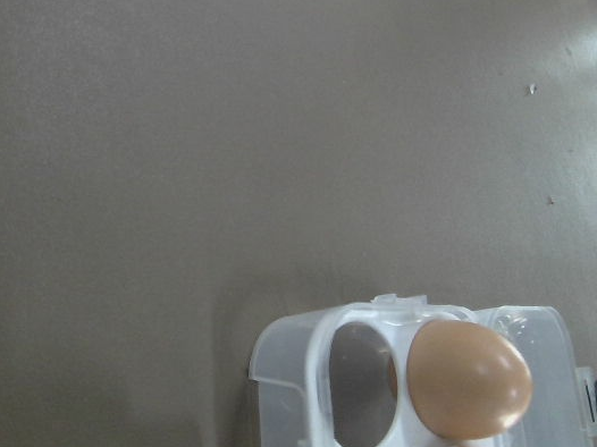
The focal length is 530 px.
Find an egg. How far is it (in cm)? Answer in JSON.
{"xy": [469, 378], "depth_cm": 17.9}
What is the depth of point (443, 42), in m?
0.336
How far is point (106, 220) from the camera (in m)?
0.169
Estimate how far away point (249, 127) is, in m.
0.216
